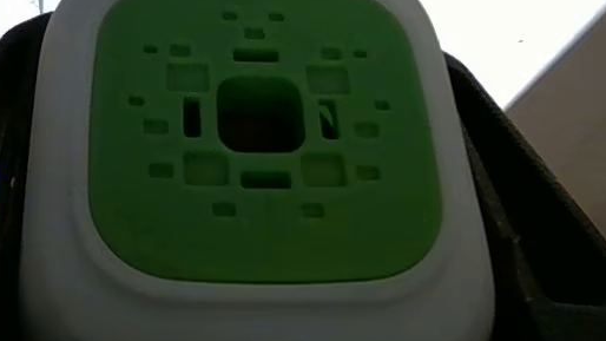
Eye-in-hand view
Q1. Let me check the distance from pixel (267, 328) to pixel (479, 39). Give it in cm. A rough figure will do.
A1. 19

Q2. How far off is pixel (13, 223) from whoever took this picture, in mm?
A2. 82

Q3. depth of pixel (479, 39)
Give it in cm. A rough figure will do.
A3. 24

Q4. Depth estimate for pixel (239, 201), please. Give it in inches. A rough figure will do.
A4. 3

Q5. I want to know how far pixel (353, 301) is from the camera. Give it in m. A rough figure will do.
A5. 0.08

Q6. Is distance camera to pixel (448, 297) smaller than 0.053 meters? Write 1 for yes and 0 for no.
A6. 0

